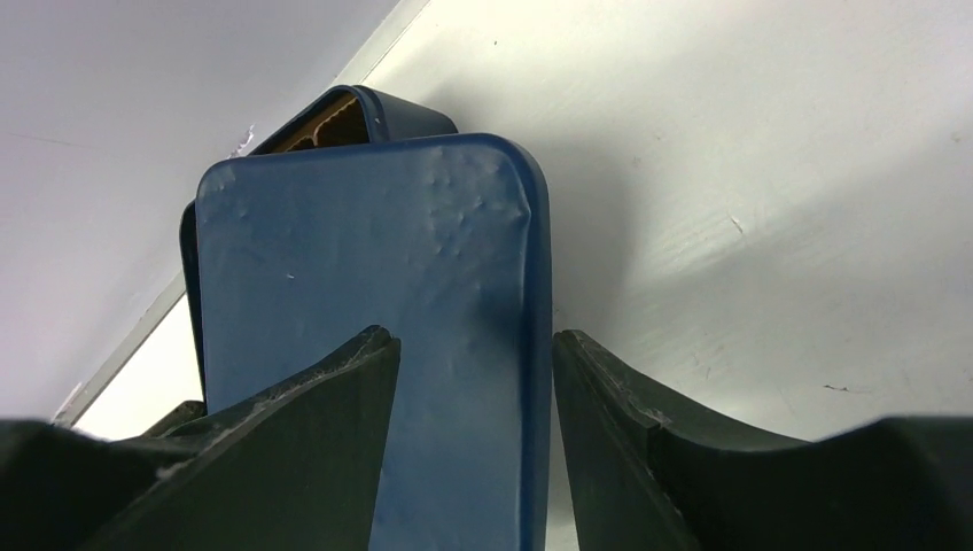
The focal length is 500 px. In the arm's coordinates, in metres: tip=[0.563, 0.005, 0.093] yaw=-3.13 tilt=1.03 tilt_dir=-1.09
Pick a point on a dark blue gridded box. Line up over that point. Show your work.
Dark blue gridded box: pixel (390, 234)
Spot straight below the gripper: (507, 330)
Gap right in the image ~ -0.049 m
Gap up in the image ~ 0.034 m
Image right, in the arm's axes = (cos(yaw), sin(yaw)) = (cos(-3.13), sin(-3.13)) = (-1.000, -0.012)
Image up, in the arm's axes = (-sin(yaw), cos(yaw)) = (0.012, -1.000)
Move = gap right * image right + gap up * image up = -0.049 * (-1.000, -0.012) + 0.034 * (0.012, -1.000) = (0.049, -0.033) m
New position = tip + move = (0.563, 0.005) + (0.049, -0.033) = (0.612, -0.028) m
Length of the move = sqrt(0.049**2 + (-0.033)**2) = 0.059 m
Lined up already (within 0.02 m)? 0.059 >= 0.02, so no
